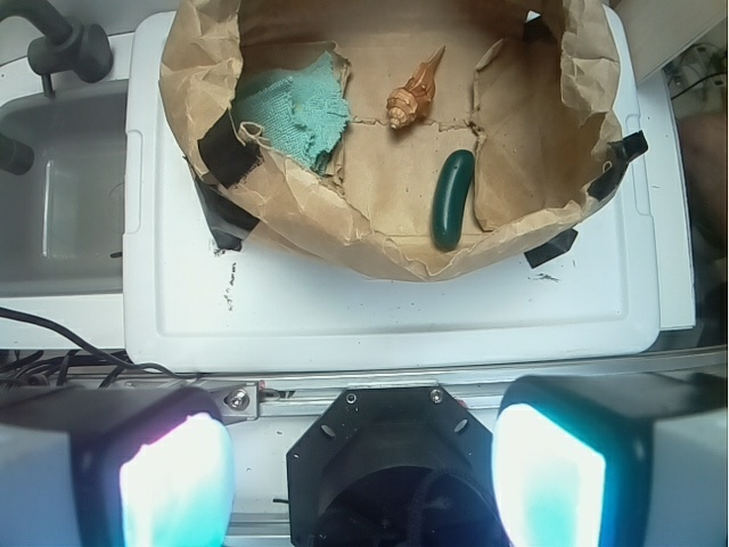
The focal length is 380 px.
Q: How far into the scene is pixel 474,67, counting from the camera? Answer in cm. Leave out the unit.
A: 27.1
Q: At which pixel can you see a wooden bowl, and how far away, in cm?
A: No wooden bowl in this image
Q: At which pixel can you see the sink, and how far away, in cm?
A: 64,193, 35.7 centimeters
